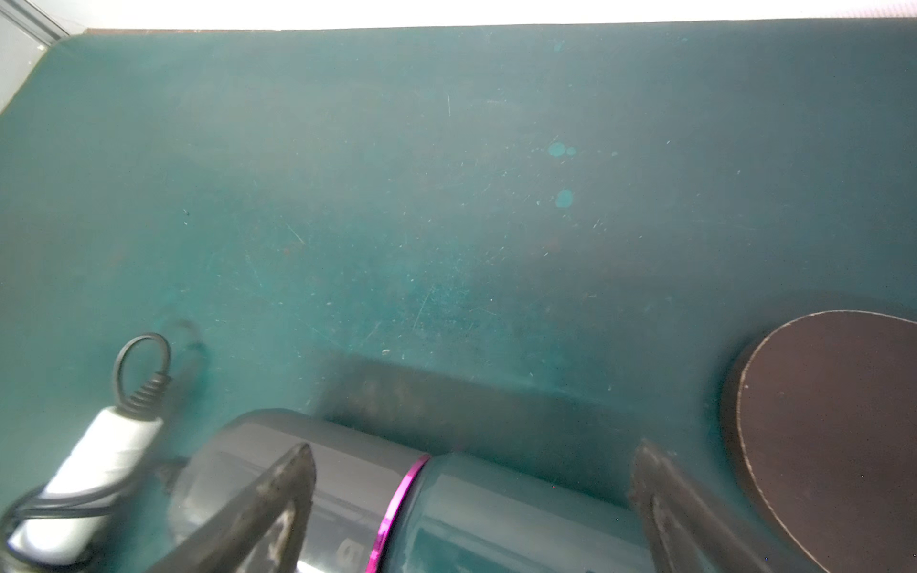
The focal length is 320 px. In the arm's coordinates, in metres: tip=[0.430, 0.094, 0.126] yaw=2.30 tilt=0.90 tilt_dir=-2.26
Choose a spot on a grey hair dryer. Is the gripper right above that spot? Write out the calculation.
Grey hair dryer: pixel (347, 476)
Spot straight below the gripper: (506, 449)
Gap right in the image ≈ -0.068 m
Gap up in the image ≈ -0.010 m
Image right, in the arm's axes = (cos(yaw), sin(yaw)) = (cos(2.30), sin(2.30)) = (-0.666, 0.746)
Image up, in the arm's axes = (-sin(yaw), cos(yaw)) = (-0.746, -0.666)
Move = gap right × image right + gap up × image up = -0.068 × (-0.666, 0.746) + (-0.010) × (-0.746, -0.666) = (0.053, -0.044) m
New position = tip + move = (0.430, 0.094) + (0.053, -0.044) = (0.483, 0.050) m
Length of the move = √(0.053² + (-0.044)²) = 0.069 m
Lined up (within 0.02 m)? 0.069 ≥ 0.02, so no
